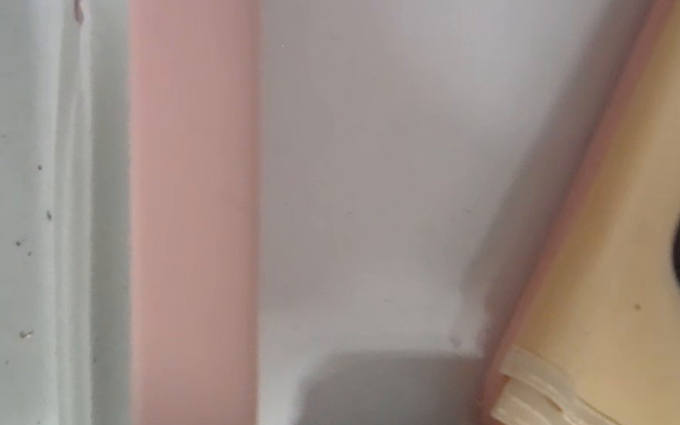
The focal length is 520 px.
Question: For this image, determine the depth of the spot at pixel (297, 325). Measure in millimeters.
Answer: 159 millimeters.

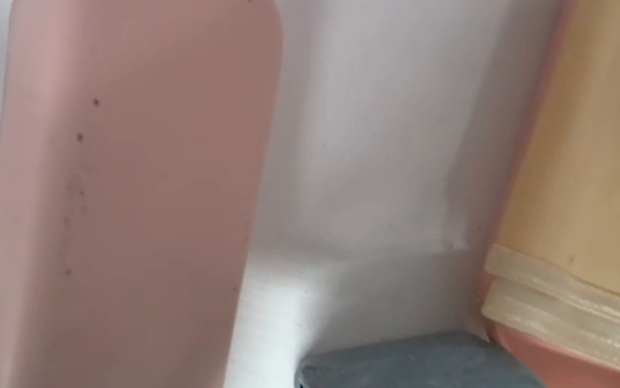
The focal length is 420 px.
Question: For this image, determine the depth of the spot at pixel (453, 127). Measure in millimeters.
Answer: 152 millimeters.

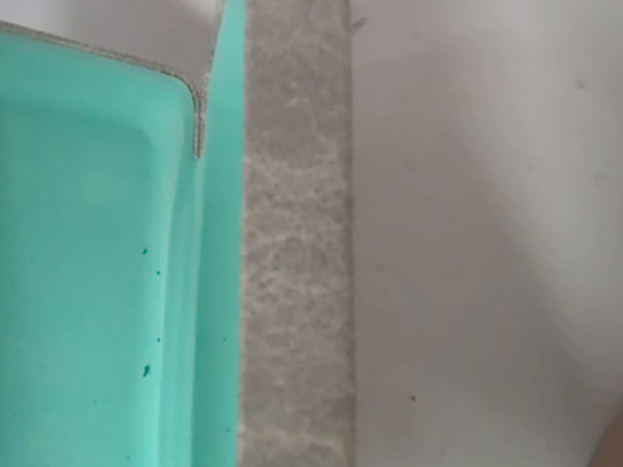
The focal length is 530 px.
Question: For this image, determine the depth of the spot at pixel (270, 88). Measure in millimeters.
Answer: 72 millimeters.

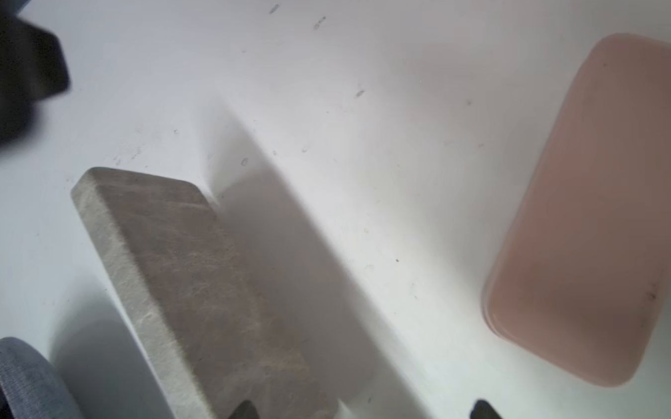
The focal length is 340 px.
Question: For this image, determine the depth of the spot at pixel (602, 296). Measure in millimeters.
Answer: 145 millimeters.

